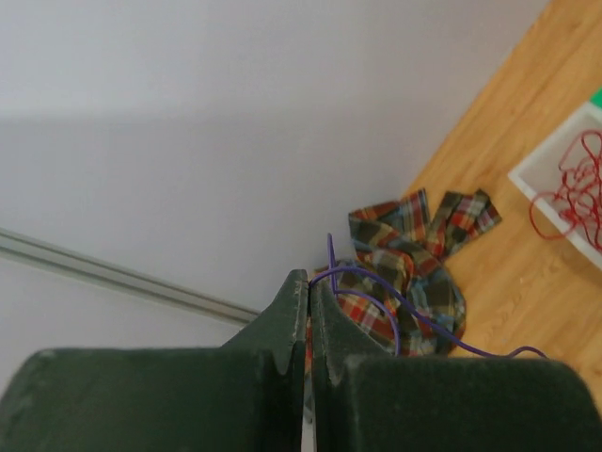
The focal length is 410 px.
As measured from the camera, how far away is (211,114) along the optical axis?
0.622 meters

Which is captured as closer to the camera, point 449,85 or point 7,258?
point 7,258

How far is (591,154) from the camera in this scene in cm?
47.0

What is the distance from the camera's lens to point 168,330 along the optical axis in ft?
2.359

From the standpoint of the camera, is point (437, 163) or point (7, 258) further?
point (437, 163)

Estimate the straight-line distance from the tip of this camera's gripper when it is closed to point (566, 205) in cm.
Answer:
46.3

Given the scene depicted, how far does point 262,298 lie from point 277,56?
46.0cm

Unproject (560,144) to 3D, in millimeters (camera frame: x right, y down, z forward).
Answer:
(314, -99, 481)

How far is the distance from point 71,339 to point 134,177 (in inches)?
10.82

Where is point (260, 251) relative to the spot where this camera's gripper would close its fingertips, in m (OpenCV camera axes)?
(-0.080, 0.029, 0.623)

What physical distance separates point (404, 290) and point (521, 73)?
0.407 meters

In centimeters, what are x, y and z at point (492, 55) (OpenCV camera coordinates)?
(33.3, -29.7, 69.5)

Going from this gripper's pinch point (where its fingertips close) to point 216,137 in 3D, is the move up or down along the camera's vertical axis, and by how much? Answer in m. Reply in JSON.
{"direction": "up", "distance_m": 0.158}

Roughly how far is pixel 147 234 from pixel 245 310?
25.4 centimetres

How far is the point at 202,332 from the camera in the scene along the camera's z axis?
747 mm

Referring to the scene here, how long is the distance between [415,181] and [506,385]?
0.778 m

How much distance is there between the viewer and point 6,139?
563 millimetres

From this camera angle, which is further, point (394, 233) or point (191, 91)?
point (394, 233)

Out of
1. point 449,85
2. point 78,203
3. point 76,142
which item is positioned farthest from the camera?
point 449,85

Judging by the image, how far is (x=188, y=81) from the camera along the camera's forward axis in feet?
1.942

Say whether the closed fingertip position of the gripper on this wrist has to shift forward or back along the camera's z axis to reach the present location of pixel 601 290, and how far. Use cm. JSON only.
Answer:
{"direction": "forward", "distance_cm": 30.1}

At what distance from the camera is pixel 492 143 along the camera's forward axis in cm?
65.8

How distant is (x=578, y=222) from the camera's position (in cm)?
44.5

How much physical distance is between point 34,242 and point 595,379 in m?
0.782

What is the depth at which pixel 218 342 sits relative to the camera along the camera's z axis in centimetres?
75.9

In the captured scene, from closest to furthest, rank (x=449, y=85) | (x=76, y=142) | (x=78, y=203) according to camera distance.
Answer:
(x=76, y=142)
(x=78, y=203)
(x=449, y=85)

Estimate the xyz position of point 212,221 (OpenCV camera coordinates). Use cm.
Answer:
(-15.4, -0.7, 71.3)
